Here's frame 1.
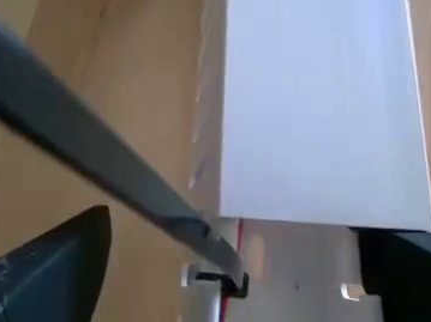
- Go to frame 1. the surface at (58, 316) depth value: 2.8 inches
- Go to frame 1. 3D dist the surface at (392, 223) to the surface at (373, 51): 1.6 inches
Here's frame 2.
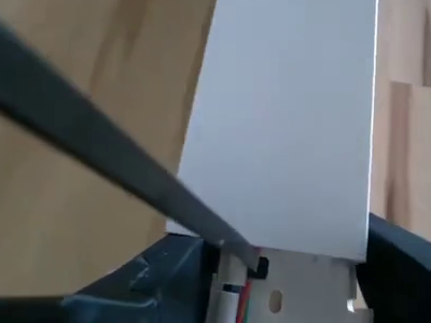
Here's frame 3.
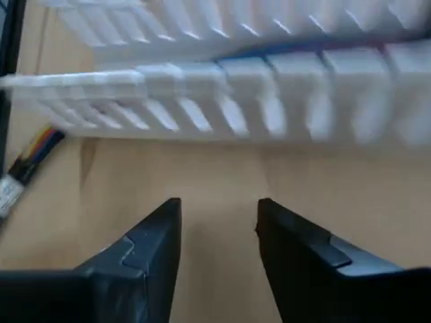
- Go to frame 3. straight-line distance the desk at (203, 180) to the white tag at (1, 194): 4.3 inches
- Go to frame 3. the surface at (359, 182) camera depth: 4.4 inches
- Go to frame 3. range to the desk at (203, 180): 5.0 inches
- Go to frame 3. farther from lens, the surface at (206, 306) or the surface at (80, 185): the surface at (80, 185)
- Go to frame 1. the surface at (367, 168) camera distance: 3.4 inches
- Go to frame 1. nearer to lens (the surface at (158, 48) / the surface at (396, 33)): the surface at (396, 33)
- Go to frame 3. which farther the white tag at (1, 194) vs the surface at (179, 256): the white tag at (1, 194)
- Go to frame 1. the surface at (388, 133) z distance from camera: 3.5 inches
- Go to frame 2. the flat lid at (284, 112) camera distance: 3.8 inches
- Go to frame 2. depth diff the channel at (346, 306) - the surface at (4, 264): -1.9 inches
